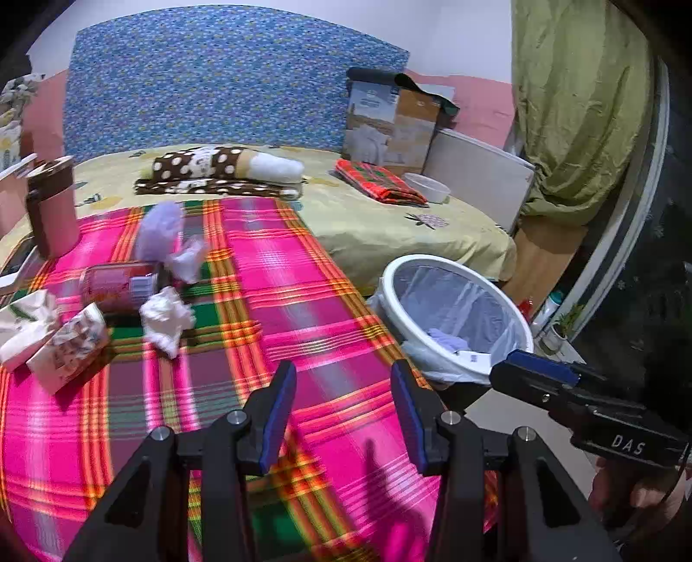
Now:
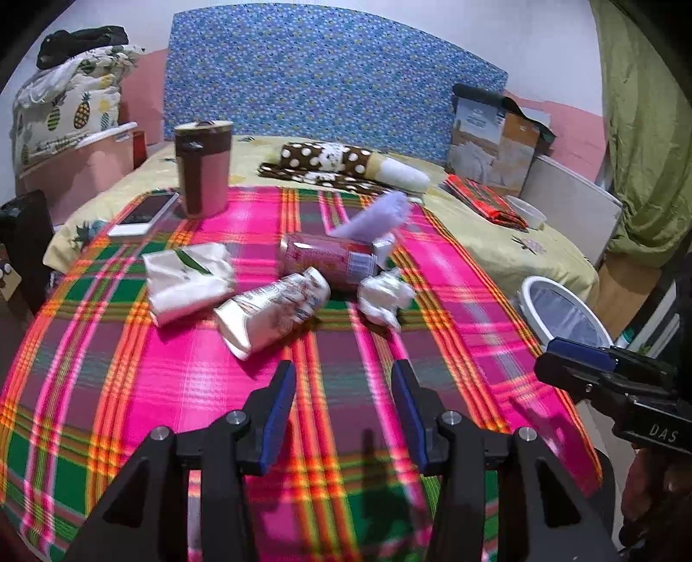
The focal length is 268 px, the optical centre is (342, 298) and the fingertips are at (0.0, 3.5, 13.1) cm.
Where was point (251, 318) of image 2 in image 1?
[33, 365]
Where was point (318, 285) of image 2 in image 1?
[93, 320]
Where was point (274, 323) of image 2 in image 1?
[57, 364]
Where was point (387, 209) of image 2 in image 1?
[154, 224]
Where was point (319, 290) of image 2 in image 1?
[93, 325]
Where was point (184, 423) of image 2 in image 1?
[30, 454]
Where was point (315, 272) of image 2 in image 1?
[92, 307]
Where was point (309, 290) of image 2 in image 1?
[85, 327]
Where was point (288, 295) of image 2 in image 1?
[61, 336]
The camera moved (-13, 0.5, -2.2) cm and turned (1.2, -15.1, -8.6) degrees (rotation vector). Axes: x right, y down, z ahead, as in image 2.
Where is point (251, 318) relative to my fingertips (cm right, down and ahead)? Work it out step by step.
In image 1: (33, 365)
Lens distortion: too large to triangulate
Depth by eye: about 15.3 cm
Right of the camera: about -5.4 cm
Down from the camera: about 1.2 cm
From the fingertips = (right, down, depth) - fingertips = (-5.4, 1.2, 15.3) - (0.0, 3.5, 13.1) = (-5.4, -2.3, 2.2) cm
Between the fingers? no
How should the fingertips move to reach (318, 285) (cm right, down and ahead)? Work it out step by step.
In image 1: (93, 320)
Lens distortion: too large to triangulate
Depth by eye: about 20.1 cm
Right of the camera = (x - centre x) * depth / focal length = (318 - 342) * 20.1 / 268 = -1.8 cm
Down from the camera = (y - centre y) * depth / focal length = (285 - 298) * 20.1 / 268 = -1.0 cm
From the fingertips = (right, down, depth) - fingertips = (-1.8, -1.0, 20.1) - (0.0, 3.5, 13.1) = (-1.8, -4.5, 7.0) cm
Between the fingers? no
